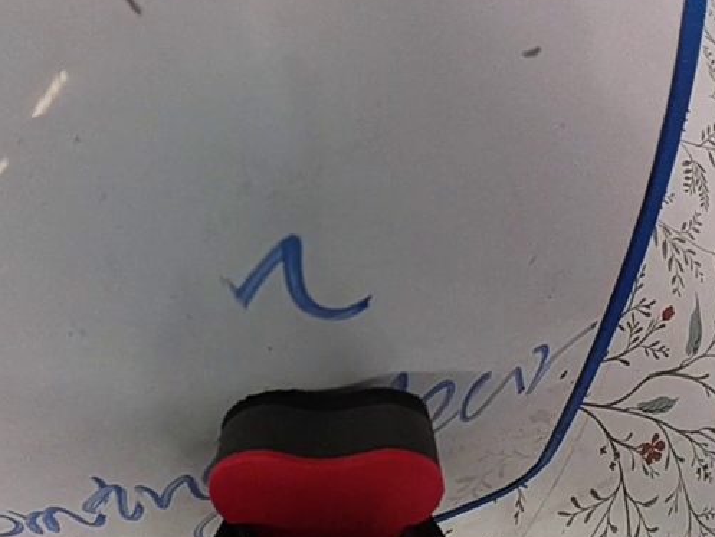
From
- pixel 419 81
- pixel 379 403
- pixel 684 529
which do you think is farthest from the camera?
pixel 684 529

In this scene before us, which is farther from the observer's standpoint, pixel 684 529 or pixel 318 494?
pixel 684 529

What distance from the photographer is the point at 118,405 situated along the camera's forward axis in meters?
0.071

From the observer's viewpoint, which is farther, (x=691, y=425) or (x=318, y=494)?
(x=691, y=425)

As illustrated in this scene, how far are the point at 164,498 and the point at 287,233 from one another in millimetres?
71

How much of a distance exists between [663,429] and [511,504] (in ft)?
0.305

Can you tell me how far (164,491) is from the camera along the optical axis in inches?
3.58

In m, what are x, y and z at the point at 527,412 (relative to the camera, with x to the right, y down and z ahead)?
(0.041, 0.035, 0.111)

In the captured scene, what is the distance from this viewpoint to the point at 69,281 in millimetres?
55

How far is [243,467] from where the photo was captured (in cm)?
6.8

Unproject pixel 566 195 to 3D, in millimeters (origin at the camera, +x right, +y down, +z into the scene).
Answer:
(33, -11, 73)

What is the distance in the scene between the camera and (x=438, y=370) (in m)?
0.088

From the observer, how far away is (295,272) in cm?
6.5

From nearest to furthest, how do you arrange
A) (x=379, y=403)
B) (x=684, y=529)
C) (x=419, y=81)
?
(x=419, y=81)
(x=379, y=403)
(x=684, y=529)

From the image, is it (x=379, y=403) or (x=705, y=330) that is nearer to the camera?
(x=379, y=403)

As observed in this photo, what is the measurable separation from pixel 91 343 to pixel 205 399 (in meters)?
0.022

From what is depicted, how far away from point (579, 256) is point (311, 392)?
0.175ft

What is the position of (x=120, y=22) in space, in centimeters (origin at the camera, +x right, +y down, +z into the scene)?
(-2.3, -2.4, 4.0)

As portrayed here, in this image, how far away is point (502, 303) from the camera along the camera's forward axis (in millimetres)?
82

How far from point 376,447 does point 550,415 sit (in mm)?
66

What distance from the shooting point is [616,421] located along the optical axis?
202mm

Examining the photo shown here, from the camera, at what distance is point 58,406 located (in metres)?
0.068

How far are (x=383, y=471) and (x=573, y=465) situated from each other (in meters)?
0.167
